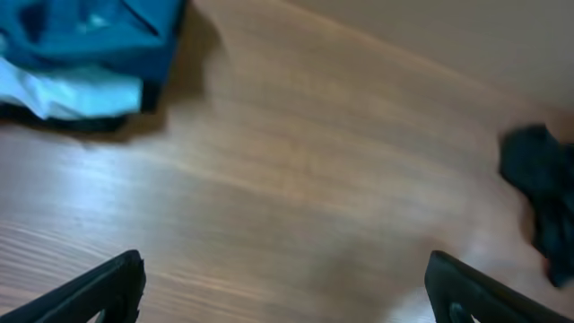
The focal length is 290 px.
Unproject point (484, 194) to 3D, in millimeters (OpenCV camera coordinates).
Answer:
(393, 64, 575)

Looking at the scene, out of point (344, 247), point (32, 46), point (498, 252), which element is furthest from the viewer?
point (498, 252)

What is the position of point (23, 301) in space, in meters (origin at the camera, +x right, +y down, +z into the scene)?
(-0.319, 0.169, 0.349)

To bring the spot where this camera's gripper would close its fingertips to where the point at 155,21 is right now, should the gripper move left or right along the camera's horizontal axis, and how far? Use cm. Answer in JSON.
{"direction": "left", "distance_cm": 15.5}

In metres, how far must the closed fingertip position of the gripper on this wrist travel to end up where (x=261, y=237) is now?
0.36

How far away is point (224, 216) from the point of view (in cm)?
43.5

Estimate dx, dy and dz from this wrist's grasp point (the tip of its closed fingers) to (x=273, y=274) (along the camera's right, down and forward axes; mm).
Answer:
(-19, 134, 337)

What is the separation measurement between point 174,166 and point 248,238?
155 mm

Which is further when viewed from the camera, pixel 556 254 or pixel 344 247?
pixel 556 254

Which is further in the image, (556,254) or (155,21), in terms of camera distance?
(556,254)

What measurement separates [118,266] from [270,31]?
53.4 centimetres

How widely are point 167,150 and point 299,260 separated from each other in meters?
0.26

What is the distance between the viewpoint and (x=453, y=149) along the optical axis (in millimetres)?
583

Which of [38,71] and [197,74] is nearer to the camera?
[38,71]

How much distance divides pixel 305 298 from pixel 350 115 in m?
0.32

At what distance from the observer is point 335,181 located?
19.58 inches

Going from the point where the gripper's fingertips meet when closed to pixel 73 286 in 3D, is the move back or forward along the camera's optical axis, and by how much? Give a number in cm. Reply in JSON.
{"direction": "back", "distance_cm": 2.7}

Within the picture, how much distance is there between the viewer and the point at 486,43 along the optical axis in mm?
557

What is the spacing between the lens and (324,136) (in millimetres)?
514

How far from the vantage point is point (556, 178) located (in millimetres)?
584

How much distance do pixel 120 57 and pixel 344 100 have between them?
36.6cm

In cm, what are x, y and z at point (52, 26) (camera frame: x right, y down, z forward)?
(-26.6, -15.3, 32.5)

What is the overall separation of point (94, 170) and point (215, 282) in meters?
0.23

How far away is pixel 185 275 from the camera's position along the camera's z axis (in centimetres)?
40.1

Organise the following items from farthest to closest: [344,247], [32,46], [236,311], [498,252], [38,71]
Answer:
[498,252] → [344,247] → [236,311] → [38,71] → [32,46]

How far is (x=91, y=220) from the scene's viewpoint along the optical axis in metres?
0.39

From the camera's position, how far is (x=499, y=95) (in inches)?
25.93
